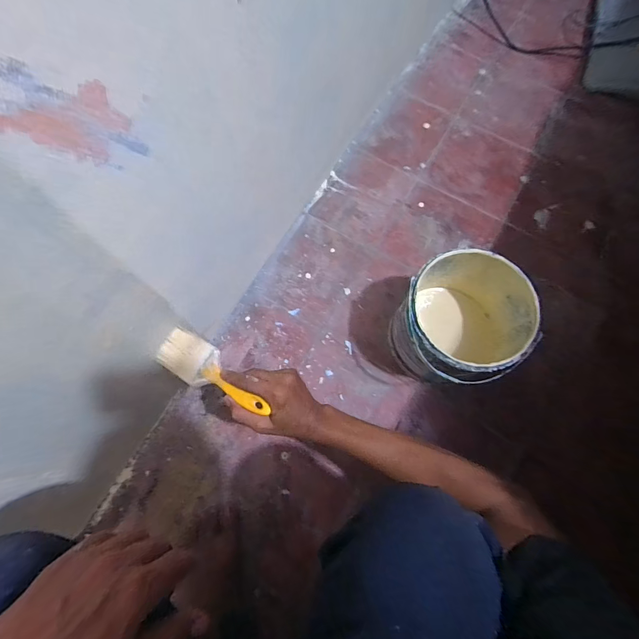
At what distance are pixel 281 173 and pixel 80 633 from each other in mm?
600

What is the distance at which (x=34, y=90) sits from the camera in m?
0.23

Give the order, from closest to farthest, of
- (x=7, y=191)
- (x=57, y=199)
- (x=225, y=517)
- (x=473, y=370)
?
(x=7, y=191) → (x=57, y=199) → (x=473, y=370) → (x=225, y=517)

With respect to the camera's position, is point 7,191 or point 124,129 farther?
point 124,129

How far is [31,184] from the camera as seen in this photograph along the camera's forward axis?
0.25m

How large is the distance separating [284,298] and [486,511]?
47.6 cm

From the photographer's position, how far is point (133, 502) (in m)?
0.60

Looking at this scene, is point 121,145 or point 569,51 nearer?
point 121,145

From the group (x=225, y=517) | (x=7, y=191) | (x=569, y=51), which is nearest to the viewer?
(x=7, y=191)

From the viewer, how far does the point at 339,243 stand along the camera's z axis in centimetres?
73.9

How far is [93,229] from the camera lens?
12.39 inches

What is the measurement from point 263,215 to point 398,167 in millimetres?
342

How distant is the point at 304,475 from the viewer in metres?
0.62

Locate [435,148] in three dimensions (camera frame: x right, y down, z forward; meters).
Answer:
(0.252, -0.373, 0.792)

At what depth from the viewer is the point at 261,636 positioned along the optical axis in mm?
540

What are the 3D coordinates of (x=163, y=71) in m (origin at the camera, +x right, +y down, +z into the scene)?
(-0.128, -0.204, 0.299)

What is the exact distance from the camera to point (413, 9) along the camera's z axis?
758 mm

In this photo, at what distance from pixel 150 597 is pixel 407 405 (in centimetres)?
50.8

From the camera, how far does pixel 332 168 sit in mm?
785

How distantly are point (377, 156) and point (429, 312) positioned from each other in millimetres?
366

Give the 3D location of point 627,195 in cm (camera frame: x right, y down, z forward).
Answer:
(73.3, -29.5, 86.5)

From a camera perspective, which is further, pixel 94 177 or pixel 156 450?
pixel 156 450

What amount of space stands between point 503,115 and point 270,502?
3.197 ft
